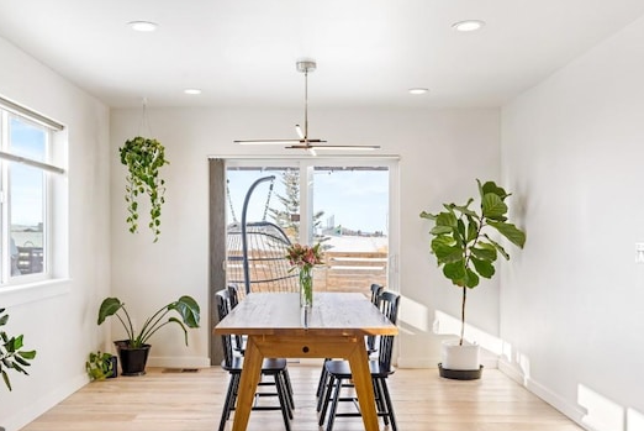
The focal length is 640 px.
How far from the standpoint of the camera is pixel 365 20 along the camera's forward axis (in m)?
3.47

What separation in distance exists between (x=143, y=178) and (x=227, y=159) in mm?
893

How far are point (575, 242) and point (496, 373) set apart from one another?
1.81 metres

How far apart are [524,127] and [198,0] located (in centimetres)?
312

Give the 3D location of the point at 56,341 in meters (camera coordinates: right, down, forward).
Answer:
(-1.90, 0.90, 4.48)

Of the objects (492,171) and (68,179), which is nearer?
(68,179)

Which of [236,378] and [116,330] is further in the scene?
[116,330]

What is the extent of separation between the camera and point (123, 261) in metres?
5.77

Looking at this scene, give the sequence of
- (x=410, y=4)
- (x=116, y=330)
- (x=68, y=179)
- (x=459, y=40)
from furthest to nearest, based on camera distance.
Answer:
1. (x=116, y=330)
2. (x=68, y=179)
3. (x=459, y=40)
4. (x=410, y=4)

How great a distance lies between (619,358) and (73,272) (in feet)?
12.5

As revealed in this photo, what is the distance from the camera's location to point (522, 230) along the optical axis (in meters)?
5.24

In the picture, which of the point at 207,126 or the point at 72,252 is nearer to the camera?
the point at 72,252

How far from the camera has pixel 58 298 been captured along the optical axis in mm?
4524

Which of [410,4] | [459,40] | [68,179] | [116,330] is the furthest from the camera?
[116,330]

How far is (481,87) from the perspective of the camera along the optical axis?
5090mm

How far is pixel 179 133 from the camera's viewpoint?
5.82 meters

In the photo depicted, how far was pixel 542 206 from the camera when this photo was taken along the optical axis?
4825mm

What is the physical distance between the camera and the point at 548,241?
469 cm

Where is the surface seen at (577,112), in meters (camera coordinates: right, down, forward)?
(1.67, -0.67, 4.25)

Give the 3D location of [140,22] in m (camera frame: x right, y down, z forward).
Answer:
(-0.99, -1.05, 3.46)

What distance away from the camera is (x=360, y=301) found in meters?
4.31

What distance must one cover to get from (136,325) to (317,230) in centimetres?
189

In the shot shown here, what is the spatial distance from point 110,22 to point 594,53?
2.88 meters
